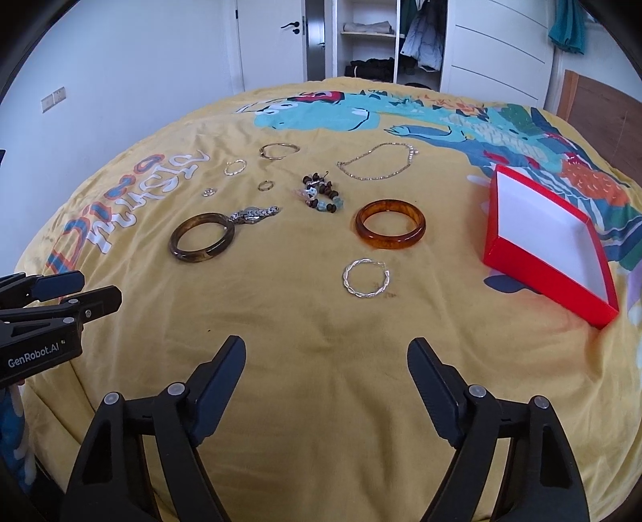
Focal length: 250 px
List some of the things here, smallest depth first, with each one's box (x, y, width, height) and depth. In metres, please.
1. dark brown bangle: [169, 213, 66, 50], 0.225 m
2. dark brown bangle: [355, 199, 71, 50], 0.233 m
3. beaded stone bracelet: [296, 171, 47, 42], 0.302 m
4. small ring: [258, 180, 17, 12], 0.307 m

